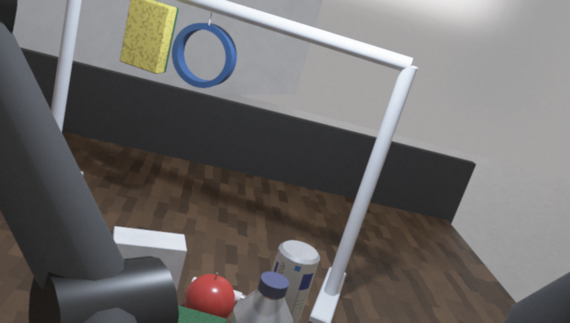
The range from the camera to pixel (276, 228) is 1009 mm.
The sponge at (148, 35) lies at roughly 765 mm from the camera.
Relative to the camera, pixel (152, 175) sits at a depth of 1077 mm.
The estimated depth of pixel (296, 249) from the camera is 657 mm.
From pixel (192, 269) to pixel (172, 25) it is 360 mm.
